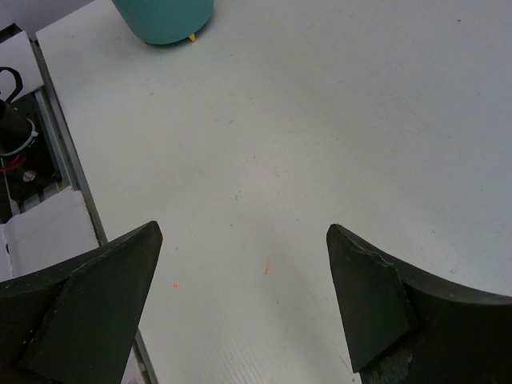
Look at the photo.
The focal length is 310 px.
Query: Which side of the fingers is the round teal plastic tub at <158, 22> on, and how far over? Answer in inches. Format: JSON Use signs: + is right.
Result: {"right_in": -5.4}
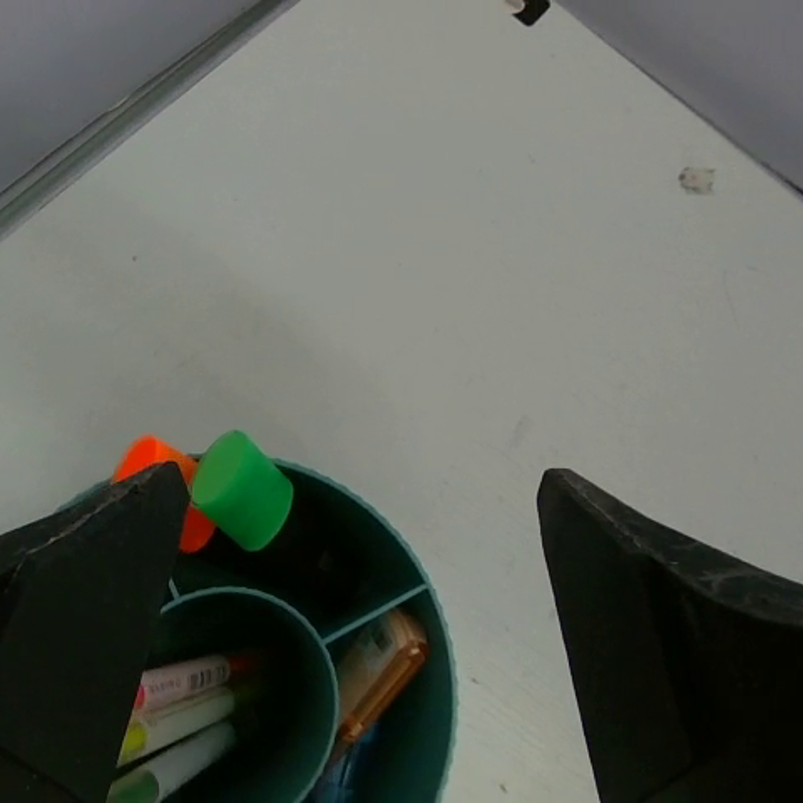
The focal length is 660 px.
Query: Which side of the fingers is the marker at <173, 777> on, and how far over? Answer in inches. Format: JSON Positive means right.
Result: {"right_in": -1.9}
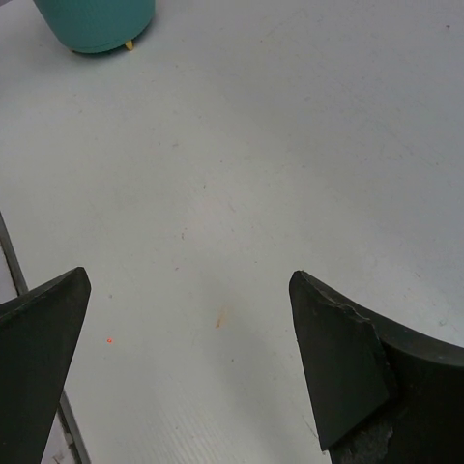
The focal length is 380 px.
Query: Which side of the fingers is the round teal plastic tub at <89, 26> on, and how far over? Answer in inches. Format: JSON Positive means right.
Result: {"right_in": -5.3}
